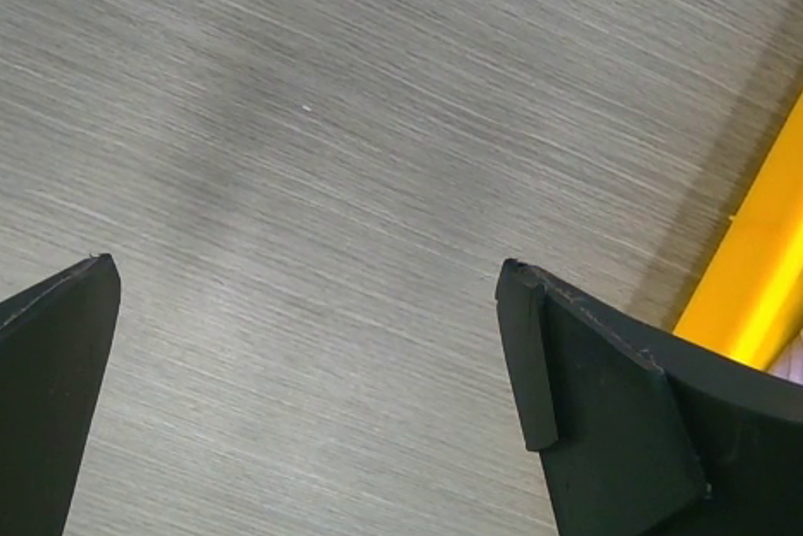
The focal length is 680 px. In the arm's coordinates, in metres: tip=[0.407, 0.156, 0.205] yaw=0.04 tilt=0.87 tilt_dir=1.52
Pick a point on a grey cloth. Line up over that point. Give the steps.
Grey cloth: pixel (798, 355)
Spot straight below the gripper: (275, 231)
Error right in the image ≈ 0.276 m
Error up in the image ≈ -0.064 m
Image right, in the arm's axes = (cos(yaw), sin(yaw)) = (cos(0.04), sin(0.04)) = (0.999, 0.040)
Image up, in the arm's axes = (-sin(yaw), cos(yaw)) = (-0.040, 0.999)
Move = error right · image right + error up · image up = 0.276 · (0.999, 0.040) + (-0.064) · (-0.040, 0.999) = (0.278, -0.053) m
Target = tip + move = (0.407, 0.156) + (0.278, -0.053) = (0.685, 0.103) m
Distance to move = √(0.278² + (-0.053)²) = 0.283 m
Lined up already (within 0.02 m)? 0.283 ≥ 0.02, so no
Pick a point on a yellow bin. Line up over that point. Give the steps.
Yellow bin: pixel (779, 269)
Spot straight below the gripper: (275, 231)
Error right in the image ≈ 0.221 m
Error up in the image ≈ -0.013 m
Image right, in the arm's axes = (cos(yaw), sin(yaw)) = (cos(0.04), sin(0.04)) = (0.999, 0.040)
Image up, in the arm's axes = (-sin(yaw), cos(yaw)) = (-0.040, 0.999)
Move = error right · image right + error up · image up = 0.221 · (0.999, 0.040) + (-0.013) · (-0.040, 0.999) = (0.221, -0.004) m
Target = tip + move = (0.407, 0.156) + (0.221, -0.004) = (0.628, 0.152) m
Distance to move = √(0.221² + (-0.004)²) = 0.221 m
Lined up already (within 0.02 m)? 0.221 ≥ 0.02, so no
